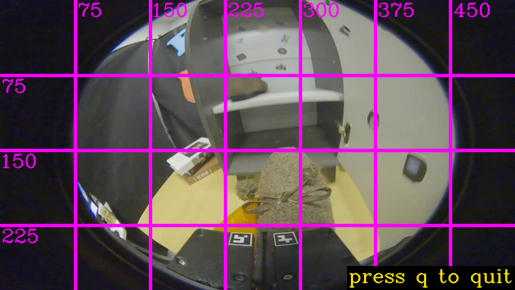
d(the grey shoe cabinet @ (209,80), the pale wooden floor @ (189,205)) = 525 mm.
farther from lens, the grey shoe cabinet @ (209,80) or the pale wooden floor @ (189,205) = The pale wooden floor.
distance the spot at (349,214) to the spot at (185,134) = 1063 mm.
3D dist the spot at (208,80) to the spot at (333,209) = 577 mm.
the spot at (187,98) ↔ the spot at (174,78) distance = 235 mm.
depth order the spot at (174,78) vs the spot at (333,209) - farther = The spot at (174,78).
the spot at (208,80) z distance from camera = 299 mm.
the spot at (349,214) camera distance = 267 mm.
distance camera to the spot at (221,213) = 377 mm.
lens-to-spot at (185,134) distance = 839 mm.
